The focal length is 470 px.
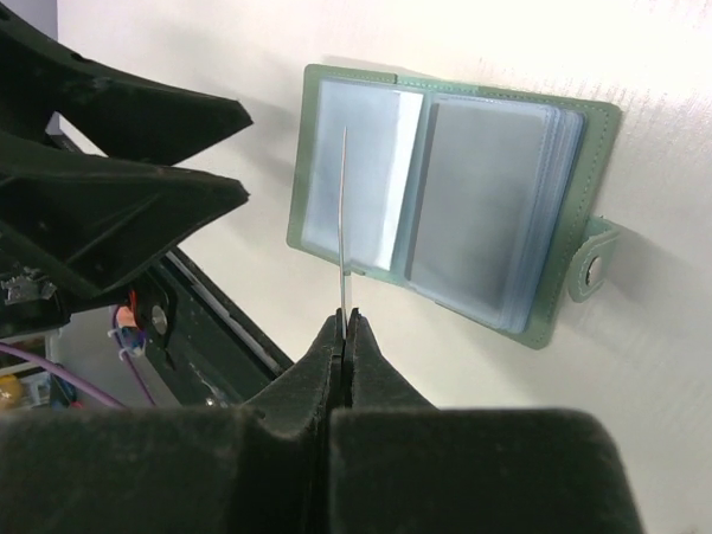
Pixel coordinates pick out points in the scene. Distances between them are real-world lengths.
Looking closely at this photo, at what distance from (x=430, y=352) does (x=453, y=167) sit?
0.10 metres

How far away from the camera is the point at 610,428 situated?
0.614ft

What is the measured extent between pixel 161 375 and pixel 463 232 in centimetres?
40.8

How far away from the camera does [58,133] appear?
588 mm

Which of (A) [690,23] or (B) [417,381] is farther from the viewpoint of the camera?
(B) [417,381]

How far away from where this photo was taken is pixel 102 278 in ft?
0.70

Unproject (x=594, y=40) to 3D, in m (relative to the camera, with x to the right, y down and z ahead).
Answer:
(0.088, -0.084, 0.167)

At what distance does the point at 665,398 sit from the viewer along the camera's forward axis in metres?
0.17

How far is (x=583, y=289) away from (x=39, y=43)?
0.830ft

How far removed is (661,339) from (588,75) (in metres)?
0.10

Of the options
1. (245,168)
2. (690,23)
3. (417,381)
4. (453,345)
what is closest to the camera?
(690,23)

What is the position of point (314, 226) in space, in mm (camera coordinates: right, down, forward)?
(-24, -23, 272)

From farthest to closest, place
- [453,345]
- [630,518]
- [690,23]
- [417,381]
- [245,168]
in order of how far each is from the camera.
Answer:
[245,168], [417,381], [453,345], [690,23], [630,518]

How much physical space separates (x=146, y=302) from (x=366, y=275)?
1.007 feet

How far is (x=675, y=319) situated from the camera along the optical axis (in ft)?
0.54

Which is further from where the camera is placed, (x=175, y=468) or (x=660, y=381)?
(x=660, y=381)

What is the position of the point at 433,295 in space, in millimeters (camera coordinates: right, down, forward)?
(38, 14, 227)

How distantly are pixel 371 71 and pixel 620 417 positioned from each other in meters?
0.20

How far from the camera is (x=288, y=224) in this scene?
28.6cm

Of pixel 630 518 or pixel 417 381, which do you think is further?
pixel 417 381

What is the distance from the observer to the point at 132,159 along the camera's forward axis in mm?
252

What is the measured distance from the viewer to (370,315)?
0.27 meters

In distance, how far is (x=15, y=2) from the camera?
0.55 m
